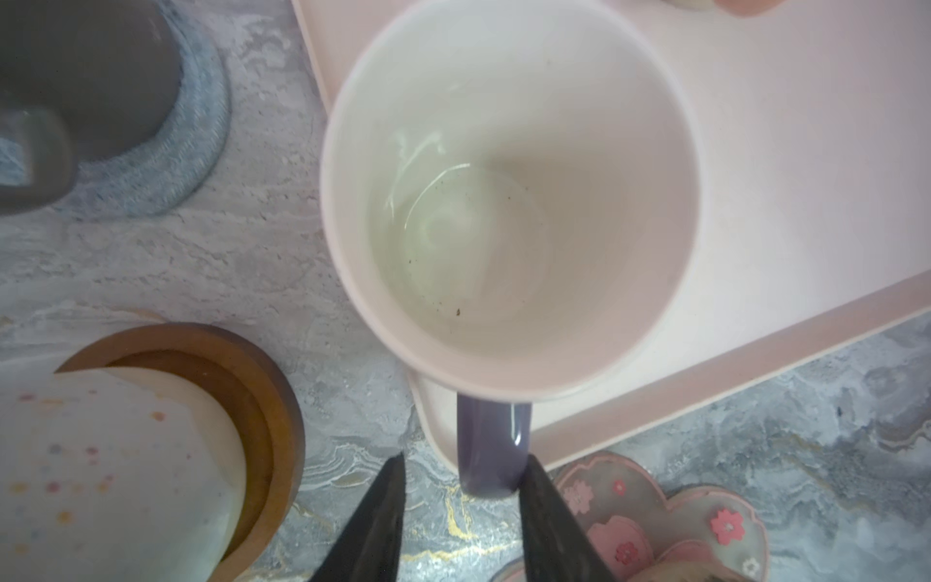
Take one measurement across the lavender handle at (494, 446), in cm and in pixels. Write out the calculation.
True size ≈ 1.8 cm
Edge pixels: (457, 444), (528, 449)
Size in pixels = √((528 − 457)² + (449 − 444)²) = 71 px
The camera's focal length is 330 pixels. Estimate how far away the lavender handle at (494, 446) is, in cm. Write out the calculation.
Depth = focal length × true size / size in pixels = 330 × 1.8 / 71 = 8.4 cm
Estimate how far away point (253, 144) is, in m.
0.154
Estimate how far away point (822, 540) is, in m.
0.172
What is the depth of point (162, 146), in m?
0.144
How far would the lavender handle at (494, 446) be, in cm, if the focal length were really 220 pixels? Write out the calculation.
Depth = focal length × true size / size in pixels = 220 × 1.8 / 71 = 5.6 cm
